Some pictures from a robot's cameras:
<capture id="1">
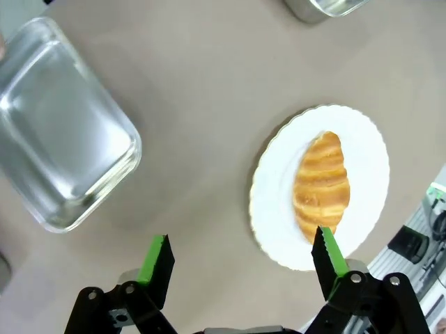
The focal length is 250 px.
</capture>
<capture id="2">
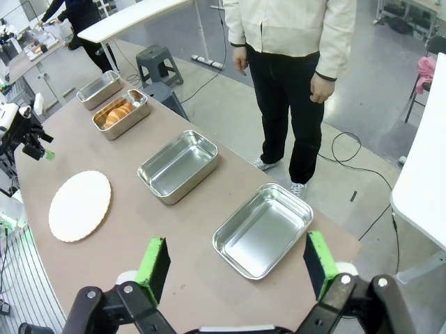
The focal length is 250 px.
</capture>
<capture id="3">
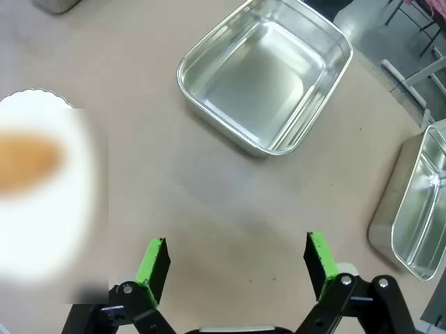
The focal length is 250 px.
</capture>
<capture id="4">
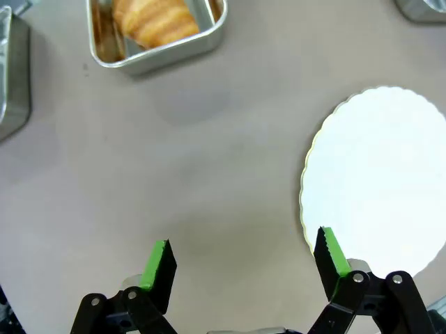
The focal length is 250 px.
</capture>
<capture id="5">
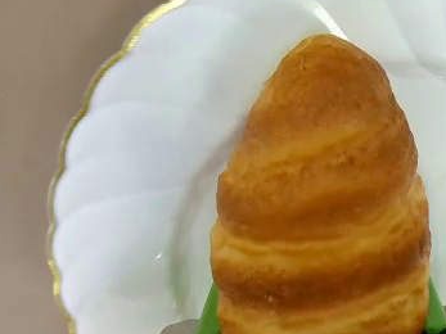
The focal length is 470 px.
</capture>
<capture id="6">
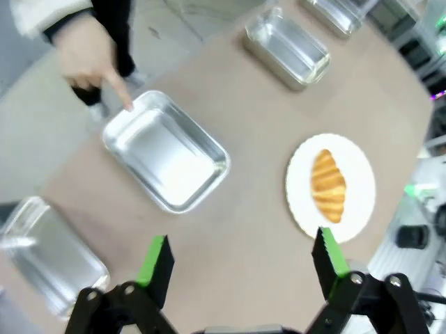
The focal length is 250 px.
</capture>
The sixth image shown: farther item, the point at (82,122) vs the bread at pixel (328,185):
The point at (82,122).
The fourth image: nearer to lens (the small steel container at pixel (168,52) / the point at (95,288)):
The small steel container at pixel (168,52).
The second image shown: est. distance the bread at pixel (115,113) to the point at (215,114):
140.0 centimeters.
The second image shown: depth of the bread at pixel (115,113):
77.7 centimeters.
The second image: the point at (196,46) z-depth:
292.5 centimeters.
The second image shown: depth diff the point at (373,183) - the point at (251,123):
-52.6 centimeters.
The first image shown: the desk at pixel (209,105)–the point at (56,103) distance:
16.6 centimeters.
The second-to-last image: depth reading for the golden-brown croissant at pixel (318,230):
9.9 centimeters.
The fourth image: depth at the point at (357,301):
7.4 centimeters.
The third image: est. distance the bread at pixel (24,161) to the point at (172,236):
18.1 centimeters.
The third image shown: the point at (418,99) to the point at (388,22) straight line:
66.7 centimeters.
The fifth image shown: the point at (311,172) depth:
9.8 centimeters.
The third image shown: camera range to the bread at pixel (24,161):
20.9 centimeters.
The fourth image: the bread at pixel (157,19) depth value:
20.5 centimeters.
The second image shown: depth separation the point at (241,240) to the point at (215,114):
160.4 centimeters.
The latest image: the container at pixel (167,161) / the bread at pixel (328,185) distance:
29.3 centimeters.
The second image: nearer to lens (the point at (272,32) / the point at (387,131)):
The point at (272,32).
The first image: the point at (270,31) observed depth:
25.9 centimeters.
